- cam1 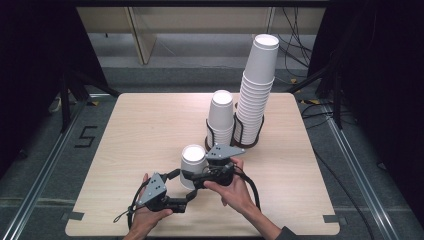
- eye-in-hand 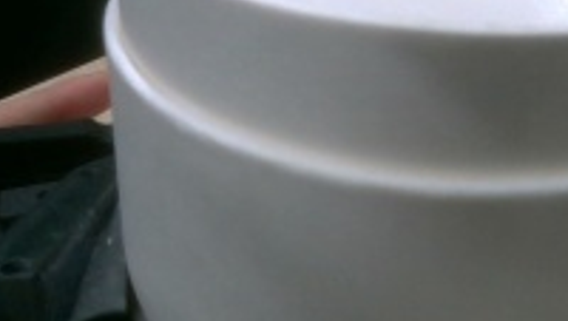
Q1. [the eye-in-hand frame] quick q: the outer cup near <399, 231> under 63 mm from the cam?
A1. Yes

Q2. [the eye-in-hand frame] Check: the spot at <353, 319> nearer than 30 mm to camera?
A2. No

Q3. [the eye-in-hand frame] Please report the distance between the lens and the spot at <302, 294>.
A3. Approximately 52 mm

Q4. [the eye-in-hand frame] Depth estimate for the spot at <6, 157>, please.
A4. Approximately 167 mm

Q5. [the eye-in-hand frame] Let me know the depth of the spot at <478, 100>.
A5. Approximately 42 mm

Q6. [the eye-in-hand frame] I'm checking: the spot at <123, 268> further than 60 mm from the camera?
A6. Yes

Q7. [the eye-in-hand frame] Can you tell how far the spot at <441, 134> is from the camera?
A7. Approximately 43 mm

